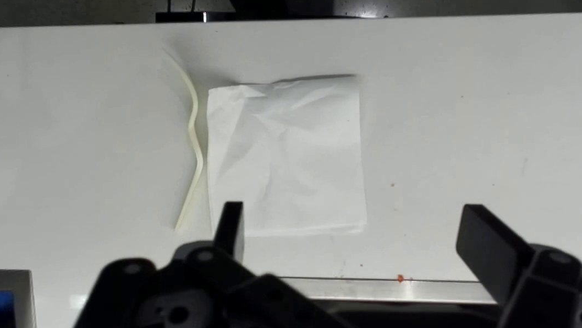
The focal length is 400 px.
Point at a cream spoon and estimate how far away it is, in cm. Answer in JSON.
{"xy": [192, 124], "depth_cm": 30.9}
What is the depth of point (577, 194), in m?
0.306
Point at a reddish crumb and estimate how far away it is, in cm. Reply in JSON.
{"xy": [400, 278], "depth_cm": 32.4}
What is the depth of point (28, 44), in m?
0.322
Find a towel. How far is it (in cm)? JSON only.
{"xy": [284, 159], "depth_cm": 31.9}
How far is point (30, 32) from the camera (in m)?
0.321
